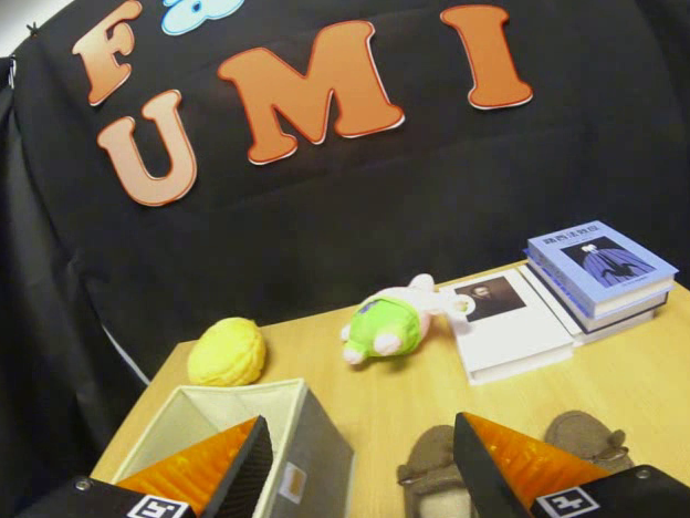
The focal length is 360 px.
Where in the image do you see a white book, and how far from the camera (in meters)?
(516, 337), 0.473 meters

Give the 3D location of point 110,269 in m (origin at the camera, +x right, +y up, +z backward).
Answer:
(-0.724, -0.030, -0.950)

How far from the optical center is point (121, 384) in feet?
3.24

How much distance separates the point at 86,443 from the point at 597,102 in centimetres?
176.4

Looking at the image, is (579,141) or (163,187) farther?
(163,187)

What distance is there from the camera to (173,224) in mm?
871

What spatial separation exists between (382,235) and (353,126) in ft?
0.94

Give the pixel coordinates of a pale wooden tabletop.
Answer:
(671,390)

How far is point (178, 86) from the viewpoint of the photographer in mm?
729

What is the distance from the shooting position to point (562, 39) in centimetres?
57.8

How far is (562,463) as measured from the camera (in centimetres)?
8.4

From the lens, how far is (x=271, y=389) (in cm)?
34.8

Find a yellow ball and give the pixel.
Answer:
(227,352)

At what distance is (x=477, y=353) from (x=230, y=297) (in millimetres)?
677

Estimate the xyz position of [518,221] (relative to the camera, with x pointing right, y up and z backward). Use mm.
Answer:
(398, 101, -767)

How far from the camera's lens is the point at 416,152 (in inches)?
29.10

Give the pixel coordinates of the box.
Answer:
(295,479)

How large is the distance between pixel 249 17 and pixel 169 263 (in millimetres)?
759

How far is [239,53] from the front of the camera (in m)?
0.69

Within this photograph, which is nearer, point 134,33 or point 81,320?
point 134,33

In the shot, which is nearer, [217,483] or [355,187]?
[217,483]
